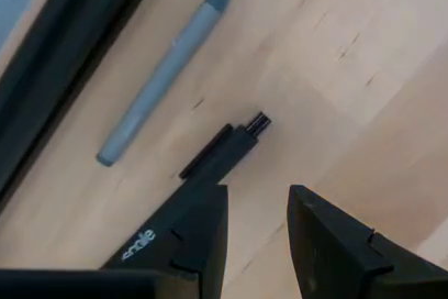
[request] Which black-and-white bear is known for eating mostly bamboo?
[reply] The giant panda
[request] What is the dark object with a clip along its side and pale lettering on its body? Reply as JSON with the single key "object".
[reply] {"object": "pen"}
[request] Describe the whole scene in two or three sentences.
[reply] A black click pen and a slim grey-blue stick-like object lie diagonally on a pale wooden surface with a few dark marks. A long dark object crosses the upper left corner. The black jaws of a gripper reach in from the bottom edge.
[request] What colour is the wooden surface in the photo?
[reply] Light tan
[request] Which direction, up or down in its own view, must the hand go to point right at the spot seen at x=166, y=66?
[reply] Up, as the camera sees it.
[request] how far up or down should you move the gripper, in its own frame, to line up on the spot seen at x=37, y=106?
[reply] Roughly 2 cm up.
